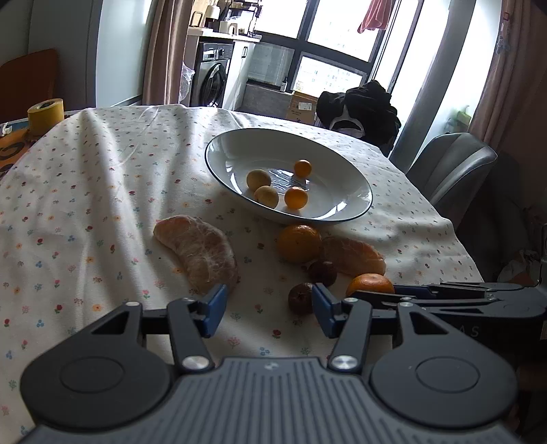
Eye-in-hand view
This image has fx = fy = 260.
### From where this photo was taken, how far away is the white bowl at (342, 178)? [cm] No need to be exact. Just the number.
34

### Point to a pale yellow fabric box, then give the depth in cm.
no pale yellow fabric box in this image

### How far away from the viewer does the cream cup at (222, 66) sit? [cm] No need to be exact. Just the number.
no cream cup in this image

